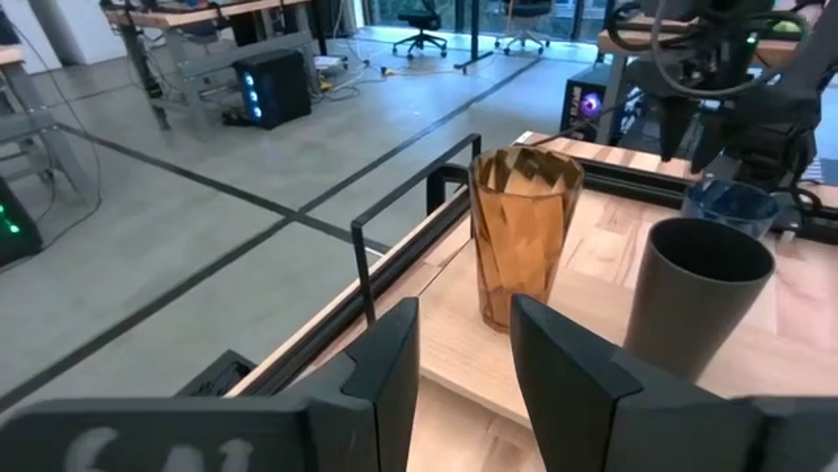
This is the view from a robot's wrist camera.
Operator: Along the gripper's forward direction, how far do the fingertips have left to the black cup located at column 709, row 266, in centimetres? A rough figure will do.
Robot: 19 cm
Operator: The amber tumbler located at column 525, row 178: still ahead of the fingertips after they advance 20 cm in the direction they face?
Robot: yes
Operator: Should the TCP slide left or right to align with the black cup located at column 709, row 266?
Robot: right
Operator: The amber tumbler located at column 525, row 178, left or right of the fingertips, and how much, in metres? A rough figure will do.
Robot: right 0.08 m
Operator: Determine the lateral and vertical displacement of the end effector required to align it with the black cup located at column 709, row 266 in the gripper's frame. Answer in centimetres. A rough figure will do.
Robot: right 20 cm / down 7 cm
